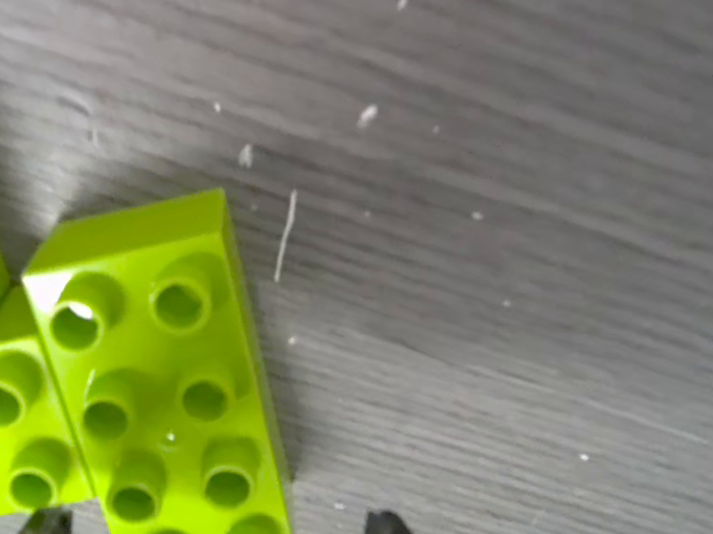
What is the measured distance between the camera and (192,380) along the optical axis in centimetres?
9.6

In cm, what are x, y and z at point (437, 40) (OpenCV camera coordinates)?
(1.2, -3.4, 10.3)

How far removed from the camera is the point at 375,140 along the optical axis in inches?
4.26

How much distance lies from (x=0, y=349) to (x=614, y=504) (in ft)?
0.41

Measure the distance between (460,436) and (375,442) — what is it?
1.7 centimetres

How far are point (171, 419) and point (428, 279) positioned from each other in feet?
0.17

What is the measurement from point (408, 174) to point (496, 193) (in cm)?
1.6

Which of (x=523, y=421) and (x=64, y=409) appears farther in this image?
(x=523, y=421)

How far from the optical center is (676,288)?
0.422 feet

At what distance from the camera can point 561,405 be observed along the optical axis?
136 mm

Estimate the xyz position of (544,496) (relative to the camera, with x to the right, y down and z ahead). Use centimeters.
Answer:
(3.6, 4.2, 14.6)

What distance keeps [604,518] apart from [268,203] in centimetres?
9.5

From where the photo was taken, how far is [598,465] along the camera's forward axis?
0.473ft

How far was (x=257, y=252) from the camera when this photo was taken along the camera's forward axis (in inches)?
4.49

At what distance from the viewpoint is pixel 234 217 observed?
0.11 meters

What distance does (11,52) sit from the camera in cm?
9.3

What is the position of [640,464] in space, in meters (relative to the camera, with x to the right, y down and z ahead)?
(0.054, 0.035, 0.145)

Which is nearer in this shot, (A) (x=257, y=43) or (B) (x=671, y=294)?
(A) (x=257, y=43)

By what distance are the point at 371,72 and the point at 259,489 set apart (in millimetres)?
66

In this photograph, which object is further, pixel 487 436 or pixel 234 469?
pixel 487 436

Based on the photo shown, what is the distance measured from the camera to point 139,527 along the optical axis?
0.352ft
